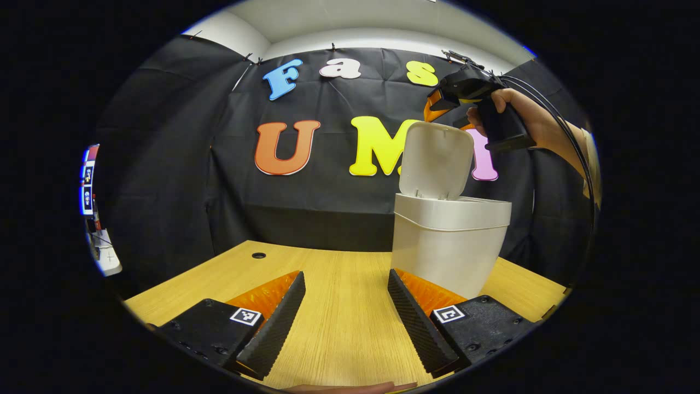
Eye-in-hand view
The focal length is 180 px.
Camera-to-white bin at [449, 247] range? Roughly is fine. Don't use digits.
Eight inches.

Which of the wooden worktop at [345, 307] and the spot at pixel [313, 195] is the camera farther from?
The spot at pixel [313, 195].

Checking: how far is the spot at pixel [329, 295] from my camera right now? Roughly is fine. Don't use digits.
Fourteen inches.

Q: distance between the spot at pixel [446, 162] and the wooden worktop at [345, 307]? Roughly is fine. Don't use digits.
Sixteen inches.

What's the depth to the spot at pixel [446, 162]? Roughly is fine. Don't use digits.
Thirteen inches.

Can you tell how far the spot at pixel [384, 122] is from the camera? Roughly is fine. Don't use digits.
Twenty-six inches.

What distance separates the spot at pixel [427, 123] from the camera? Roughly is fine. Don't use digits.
Twelve inches.

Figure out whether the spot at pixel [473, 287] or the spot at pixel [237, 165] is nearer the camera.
The spot at pixel [473, 287].

